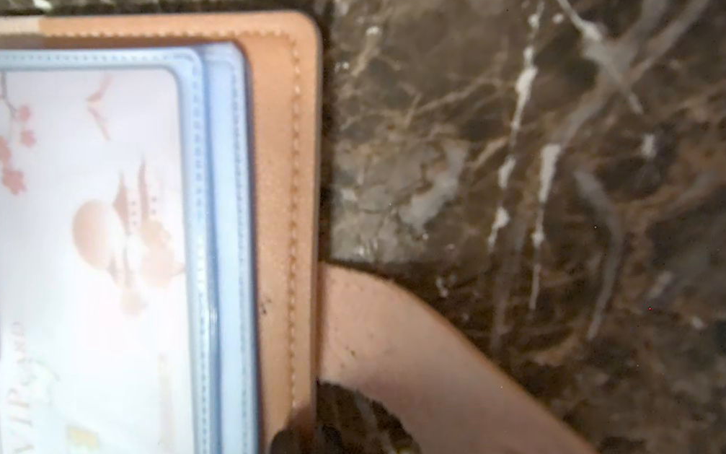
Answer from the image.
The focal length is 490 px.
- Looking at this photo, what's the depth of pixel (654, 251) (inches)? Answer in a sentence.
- From where the picture was taken, pixel (654, 251) is about 3.1 inches away.
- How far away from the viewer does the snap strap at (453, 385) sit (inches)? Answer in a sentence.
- The camera is separated from the snap strap at (453, 385) by 3.5 inches.
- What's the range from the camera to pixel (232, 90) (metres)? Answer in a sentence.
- The range from the camera to pixel (232, 90) is 0.078 metres.
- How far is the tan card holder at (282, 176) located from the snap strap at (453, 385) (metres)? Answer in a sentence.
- Between the tan card holder at (282, 176) and the snap strap at (453, 385), the distance is 0.044 metres.
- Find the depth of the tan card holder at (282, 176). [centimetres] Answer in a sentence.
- Seen from the camera, the tan card holder at (282, 176) lies at a depth of 8.2 centimetres.
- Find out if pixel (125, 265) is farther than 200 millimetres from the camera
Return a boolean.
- False
